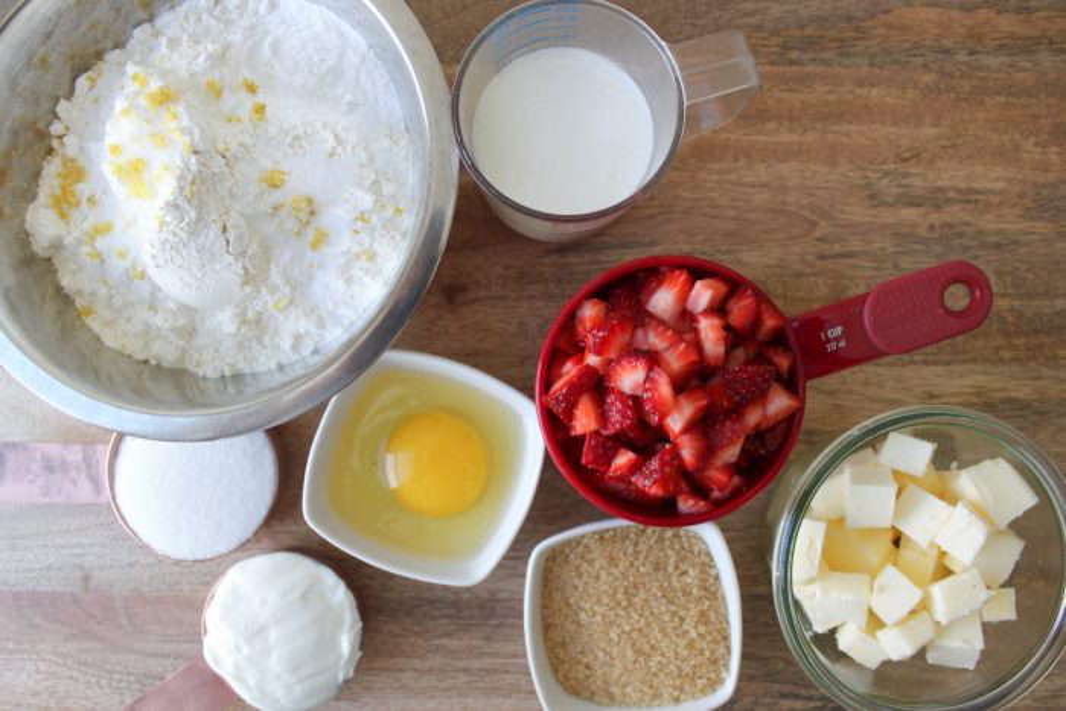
The z-distance from the camera to the raw egg at [424, 463] is 0.506 metres.
Measured from the camera, the cubed butter at [835, 600] is 0.475 metres away.
Straight-line distance, the raw egg at [424, 463] to the cubed butter at [835, 600]: 0.154 metres.
The distance from the camera to the red measuring cup at [809, 343] is 0.460 metres.
The small white bowl at [398, 554] is at a depth of 0.502 metres.
From the lens, the spot at [60, 177] is about 0.452 metres away.
